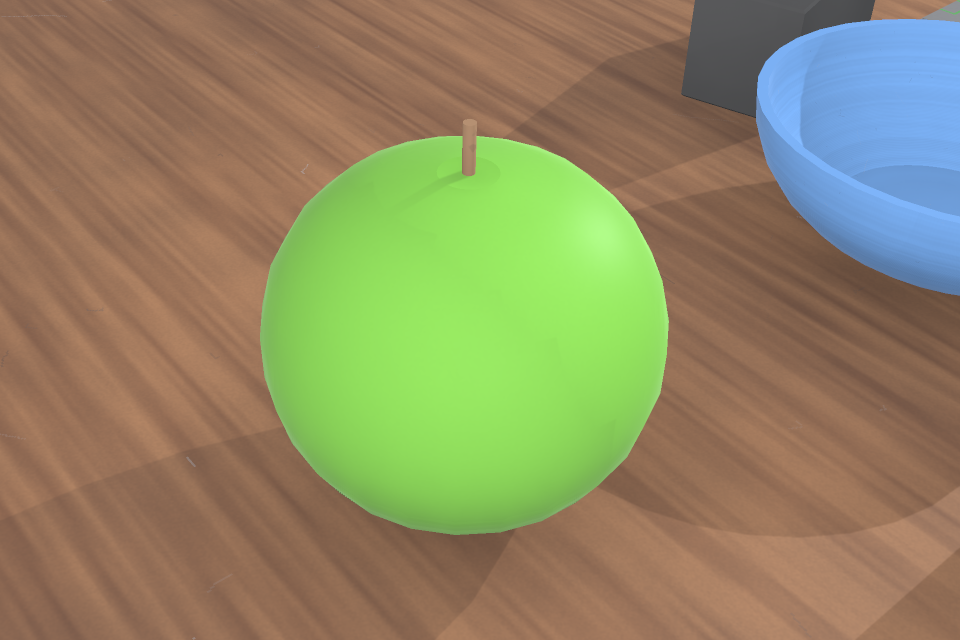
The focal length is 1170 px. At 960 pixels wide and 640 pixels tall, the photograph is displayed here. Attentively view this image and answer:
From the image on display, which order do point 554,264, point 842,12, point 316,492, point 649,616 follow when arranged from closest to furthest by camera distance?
point 554,264 → point 649,616 → point 316,492 → point 842,12

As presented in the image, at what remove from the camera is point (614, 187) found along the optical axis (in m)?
0.350

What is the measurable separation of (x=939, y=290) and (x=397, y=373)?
163 mm

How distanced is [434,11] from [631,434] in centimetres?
26.9

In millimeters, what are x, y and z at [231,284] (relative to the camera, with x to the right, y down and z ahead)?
(-65, -9, 307)

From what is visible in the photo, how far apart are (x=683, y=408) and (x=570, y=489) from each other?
0.067 metres

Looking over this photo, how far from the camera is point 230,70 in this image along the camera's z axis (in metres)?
0.403

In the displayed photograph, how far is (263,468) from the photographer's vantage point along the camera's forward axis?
255 mm

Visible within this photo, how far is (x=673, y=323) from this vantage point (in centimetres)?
29.9

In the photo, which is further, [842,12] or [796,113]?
[842,12]

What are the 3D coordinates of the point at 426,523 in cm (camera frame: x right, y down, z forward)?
(-1.0, 3.8, 21.8)

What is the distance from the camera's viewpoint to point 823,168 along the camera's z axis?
11.21 inches

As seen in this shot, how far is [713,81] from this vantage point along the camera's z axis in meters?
0.387

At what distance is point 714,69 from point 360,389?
0.749 ft

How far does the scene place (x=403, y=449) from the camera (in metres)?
0.201

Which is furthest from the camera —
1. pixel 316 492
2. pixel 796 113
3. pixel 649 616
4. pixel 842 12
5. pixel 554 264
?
pixel 842 12

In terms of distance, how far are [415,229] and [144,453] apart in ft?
0.313

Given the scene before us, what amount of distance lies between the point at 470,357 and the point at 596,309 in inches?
0.96

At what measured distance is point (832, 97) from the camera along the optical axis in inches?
13.94

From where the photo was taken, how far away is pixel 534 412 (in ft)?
0.654

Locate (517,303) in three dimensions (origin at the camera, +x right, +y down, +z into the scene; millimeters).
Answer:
(6, -3, 197)

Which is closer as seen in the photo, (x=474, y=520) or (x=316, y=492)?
(x=474, y=520)

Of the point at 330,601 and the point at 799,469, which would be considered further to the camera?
the point at 799,469
